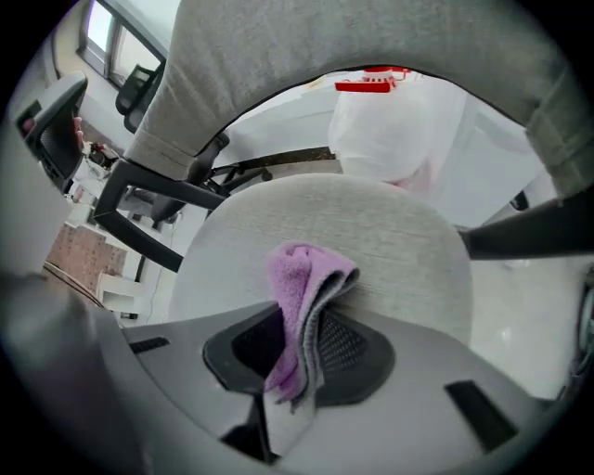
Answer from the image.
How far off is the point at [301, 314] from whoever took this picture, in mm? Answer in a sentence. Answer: The range from the camera to the point at [301, 314] is 90 mm.
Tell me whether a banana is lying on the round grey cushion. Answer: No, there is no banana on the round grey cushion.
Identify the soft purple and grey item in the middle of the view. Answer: It is a cloth.
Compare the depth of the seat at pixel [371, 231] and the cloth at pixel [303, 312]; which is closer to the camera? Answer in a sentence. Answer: From the camera's viewpoint, the closer of the seat at pixel [371, 231] and the cloth at pixel [303, 312] is the cloth.
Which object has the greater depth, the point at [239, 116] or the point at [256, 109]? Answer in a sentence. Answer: Of the point at [239, 116] and the point at [256, 109], the one sitting further away is the point at [256, 109].
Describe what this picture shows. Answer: A wide-angle wrist view shows a gripper at a purple and grey cloth over a grey upholstered chair, with a white bag, a red object and other office chairs in the background.
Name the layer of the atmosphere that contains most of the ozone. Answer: The stratosphere
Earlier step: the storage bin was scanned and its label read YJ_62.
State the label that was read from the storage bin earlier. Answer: The storage bin's label read YJ_62.
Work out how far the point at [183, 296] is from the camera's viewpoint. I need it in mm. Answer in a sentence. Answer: From the lens, the point at [183, 296] is about 185 mm away.
